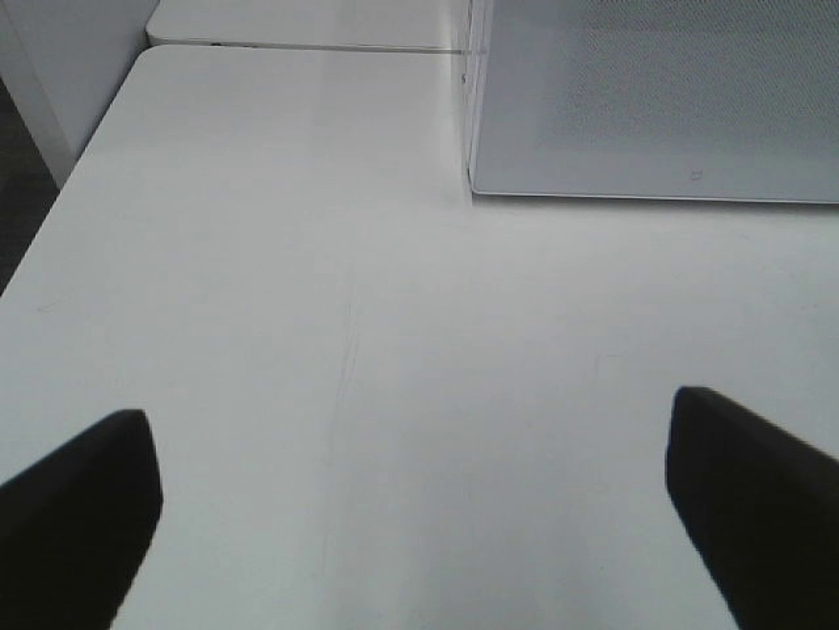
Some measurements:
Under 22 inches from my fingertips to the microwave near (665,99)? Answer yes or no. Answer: yes
